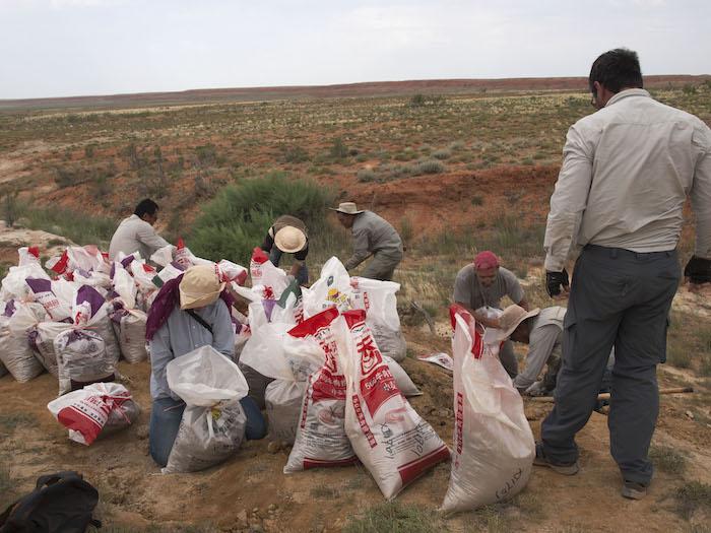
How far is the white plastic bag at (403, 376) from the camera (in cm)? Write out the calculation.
Edge pixels: (384, 354), (416, 396)
True span ≈ 30.5 cm
Span in the image = √((416 − 384)² + (396 − 354)²) = 53 px
Focal length ≈ 610 px
Depth = focal length × true span / span in the image = 610 × 30.5 / 53 = 351.0 cm
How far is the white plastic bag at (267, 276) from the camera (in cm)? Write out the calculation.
Edge pixels: (251, 257), (287, 286)
True span ≈ 33.8 cm
Span in the image = √((287 − 251)² + (286 − 257)²) = 46 px
Depth = focal length × true span / span in the image = 610 × 33.8 / 46 = 448.2 cm
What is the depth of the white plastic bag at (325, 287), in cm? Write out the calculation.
Edge pixels: (336, 257), (304, 317)
True span ≈ 39.7 cm
Span in the image = √((336 − 304)² + (317 − 257)²) = 68 px
Depth = focal length × true span / span in the image = 610 × 39.7 / 68 = 356.1 cm
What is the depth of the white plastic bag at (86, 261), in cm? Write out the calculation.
Edge pixels: (69, 260), (110, 264)
True span ≈ 34.9 cm
Span in the image = √((110 − 69)² + (264 − 260)²) = 41 px
Depth = focal length × true span / span in the image = 610 × 34.9 / 41 = 519.2 cm
